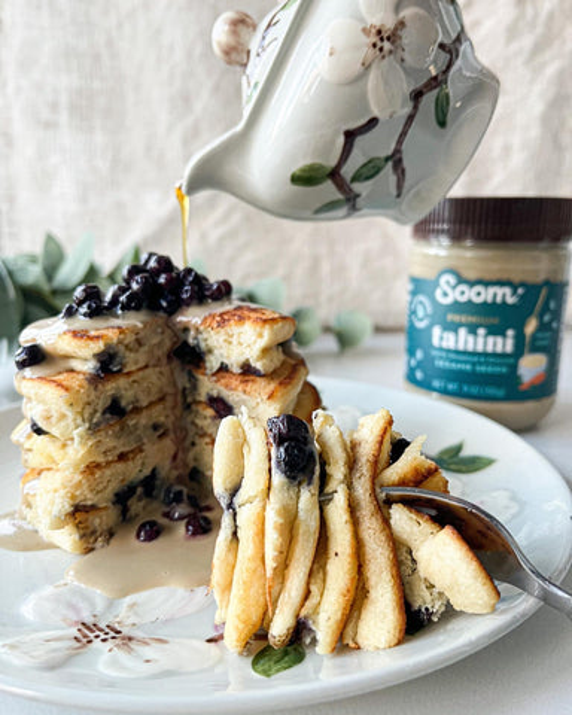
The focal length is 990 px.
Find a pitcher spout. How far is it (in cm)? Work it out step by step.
Position in the image: (213, 166)
Edge pixels: (188, 195), (239, 131)
Apparent size = √((239 − 188)² + (195 − 131)²) = 82 px
True size ≈ 3.1 cm
Distance = focal length × true size ÷ apparent size = 990 × 3.1 ÷ 82 = 37.4 cm
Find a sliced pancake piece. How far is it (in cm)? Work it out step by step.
Position in the image: (374, 538)
Edge pixels: (368, 416), (383, 645)
Apparent size = √((383 − 368)² + (645 − 416)²) = 229 px
True size ≈ 7.4 cm
Distance = focal length × true size ÷ apparent size = 990 × 7.4 ÷ 229 = 32.0 cm
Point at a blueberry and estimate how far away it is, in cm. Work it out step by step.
Position in the image: (288, 429)
Edge pixels: (267, 426), (309, 431)
Apparent size = √((309 − 267)² + (431 − 426)²) = 42 px
True size ≈ 1.4 cm
Distance = focal length × true size ÷ apparent size = 990 × 1.4 ÷ 42 = 33.0 cm
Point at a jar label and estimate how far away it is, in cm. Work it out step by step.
Position in the image: (484, 337)
Edge pixels: (407, 331), (559, 343)
Apparent size = √((559 − 407)² + (343 − 331)²) = 152 px
True size ≈ 7.3 cm
Distance = focal length × true size ÷ apparent size = 990 × 7.3 ÷ 152 = 47.5 cm
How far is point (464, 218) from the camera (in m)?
0.467
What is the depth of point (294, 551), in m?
0.317
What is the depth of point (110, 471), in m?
0.420
